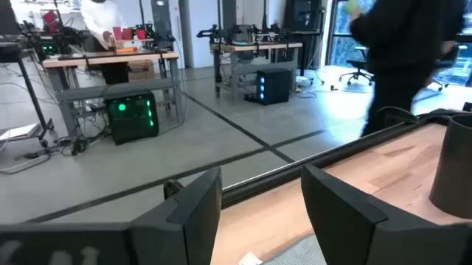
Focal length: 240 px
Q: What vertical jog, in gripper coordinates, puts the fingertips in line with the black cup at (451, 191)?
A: Down 13.5 cm
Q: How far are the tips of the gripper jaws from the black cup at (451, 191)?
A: About 37.5 cm
